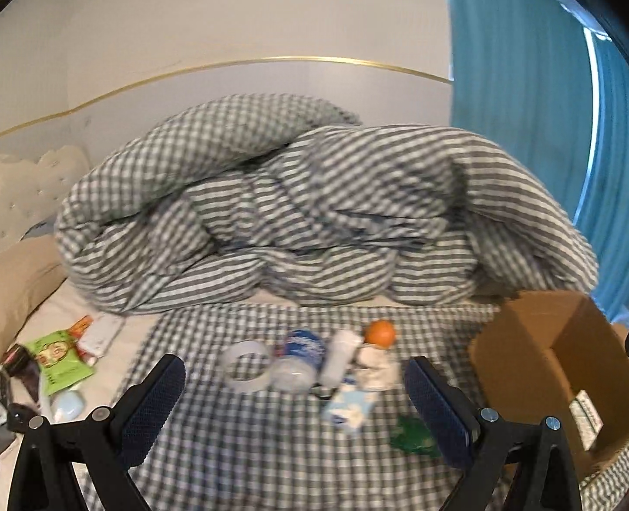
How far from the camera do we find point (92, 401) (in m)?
0.271

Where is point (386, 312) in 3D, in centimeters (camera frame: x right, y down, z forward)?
(13.5, 10.3, 48.0)

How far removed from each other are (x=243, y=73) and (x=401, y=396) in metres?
1.305

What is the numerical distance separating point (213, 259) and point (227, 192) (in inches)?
5.04

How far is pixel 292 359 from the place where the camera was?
338mm

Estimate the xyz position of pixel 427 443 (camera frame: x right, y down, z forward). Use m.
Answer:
(0.147, 0.227, 0.253)

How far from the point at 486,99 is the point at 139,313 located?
178.8cm

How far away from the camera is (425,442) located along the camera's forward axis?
0.253 metres

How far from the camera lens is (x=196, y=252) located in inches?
19.58

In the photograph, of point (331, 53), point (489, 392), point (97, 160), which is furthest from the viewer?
point (97, 160)

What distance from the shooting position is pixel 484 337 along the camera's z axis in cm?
32.2

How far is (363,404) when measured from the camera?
1.006 ft

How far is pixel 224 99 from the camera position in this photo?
415 mm

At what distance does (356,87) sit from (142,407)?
4.326 feet

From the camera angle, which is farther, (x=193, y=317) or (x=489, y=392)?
(x=193, y=317)

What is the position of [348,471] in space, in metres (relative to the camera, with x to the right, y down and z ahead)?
(0.046, 0.252, 0.240)

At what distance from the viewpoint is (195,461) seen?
0.235m

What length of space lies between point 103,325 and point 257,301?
1.074 feet

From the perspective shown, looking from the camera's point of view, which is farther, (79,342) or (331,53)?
(331,53)

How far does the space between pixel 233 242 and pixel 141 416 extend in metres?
0.473

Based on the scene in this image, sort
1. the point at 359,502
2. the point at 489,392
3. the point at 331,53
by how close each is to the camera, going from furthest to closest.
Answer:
the point at 331,53 > the point at 489,392 > the point at 359,502

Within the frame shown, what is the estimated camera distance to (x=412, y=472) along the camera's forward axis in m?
0.234

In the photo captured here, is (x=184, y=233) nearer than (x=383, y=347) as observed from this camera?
No
